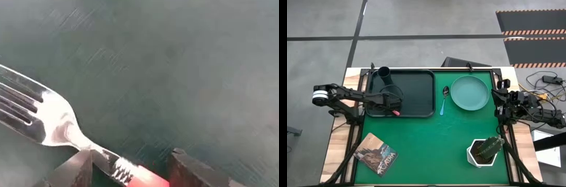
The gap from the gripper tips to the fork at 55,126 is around 41mm.
